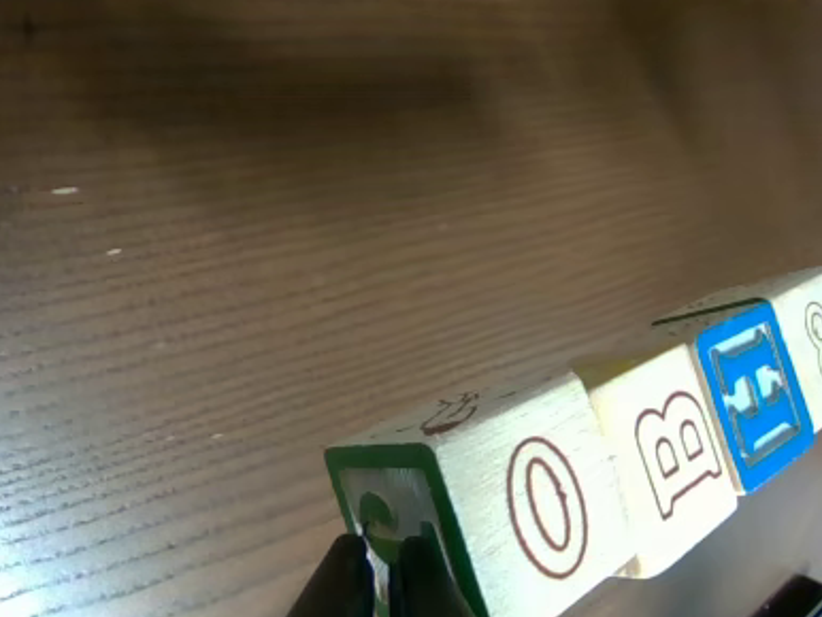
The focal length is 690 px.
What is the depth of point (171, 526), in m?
0.192
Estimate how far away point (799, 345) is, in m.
0.135
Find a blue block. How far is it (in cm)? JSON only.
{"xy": [742, 345], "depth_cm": 12.5}
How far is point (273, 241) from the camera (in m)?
0.197
